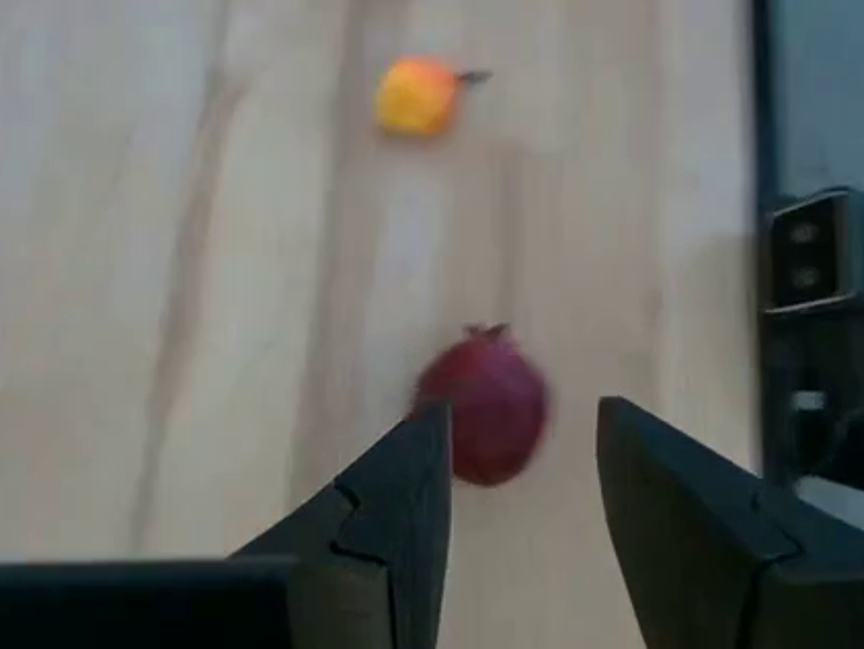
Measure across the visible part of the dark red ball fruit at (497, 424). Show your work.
Real span ≈ 4.6 cm
Edges: (456, 343), (520, 469)
Apparent span = sqrt((520 - 456)^2 + (469 - 343)^2) = 141 px
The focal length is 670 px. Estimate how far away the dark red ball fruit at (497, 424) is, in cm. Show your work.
Depth = focal length * real span / apparent span = 670 * 4.6 / 141 = 21.9 cm
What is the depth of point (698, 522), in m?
0.069
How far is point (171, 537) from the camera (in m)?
0.213
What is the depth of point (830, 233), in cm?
25.1
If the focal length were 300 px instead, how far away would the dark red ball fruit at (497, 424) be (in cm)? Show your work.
Depth = focal length * real span / apparent span = 300 * 4.6 / 141 = 9.8 cm
